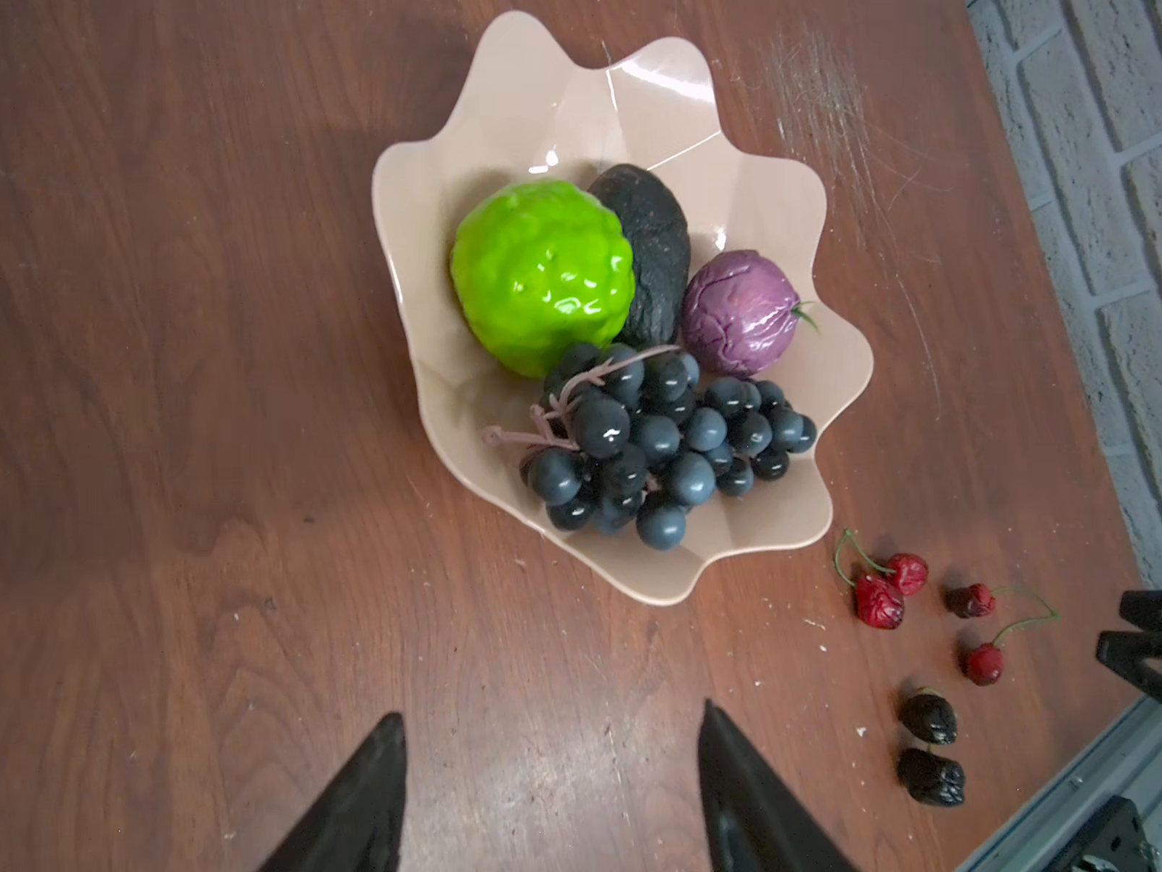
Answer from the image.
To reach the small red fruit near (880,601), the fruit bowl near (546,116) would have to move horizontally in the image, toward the right.
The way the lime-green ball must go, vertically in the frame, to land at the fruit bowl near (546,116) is up.
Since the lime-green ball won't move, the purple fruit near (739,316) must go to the left in the image to meet it.
